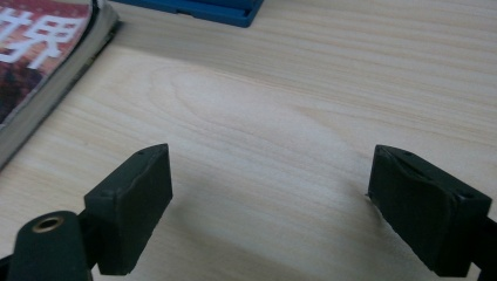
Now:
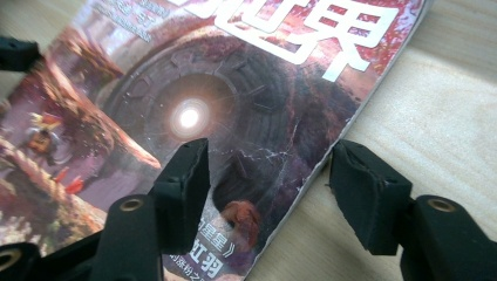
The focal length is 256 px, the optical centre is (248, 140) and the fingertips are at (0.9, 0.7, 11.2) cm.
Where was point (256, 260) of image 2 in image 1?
out of view
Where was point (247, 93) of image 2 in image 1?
out of view
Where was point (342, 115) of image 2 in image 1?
[32, 87]
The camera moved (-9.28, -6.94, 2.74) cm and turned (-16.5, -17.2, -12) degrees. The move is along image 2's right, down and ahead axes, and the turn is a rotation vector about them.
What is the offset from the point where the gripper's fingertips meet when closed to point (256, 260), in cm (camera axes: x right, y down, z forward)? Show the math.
In image 1: out of view, so can't triangulate
Depth by eye ~ 10.3 cm
Right of the camera = (x - centre x) * depth / focal length = (256 - 248) * 10.3 / 256 = 0.3 cm
Down from the camera = (y - centre y) * depth / focal length = (260 - 140) * 10.3 / 256 = 4.8 cm
From the fingertips = (right, down, depth) - fingertips = (0.3, 4.8, 10.3) - (0.9, 0.7, 11.2) = (-0.6, 4.1, -0.9) cm
If I closed now, would that point be between the fingertips? no
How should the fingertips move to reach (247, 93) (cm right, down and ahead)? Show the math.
In image 1: out of view, so can't triangulate
Depth by eye ~ 12.2 cm
Right of the camera = (x - centre x) * depth / focal length = (247 - 248) * 12.2 / 256 = 0.0 cm
Down from the camera = (y - centre y) * depth / focal length = (93 - 140) * 12.2 / 256 = -2.2 cm
From the fingertips = (right, down, depth) - fingertips = (0.0, -2.2, 12.2) - (0.9, 0.7, 11.2) = (-0.9, -2.9, 1.0) cm
If I closed now, would that point be between the fingertips? no
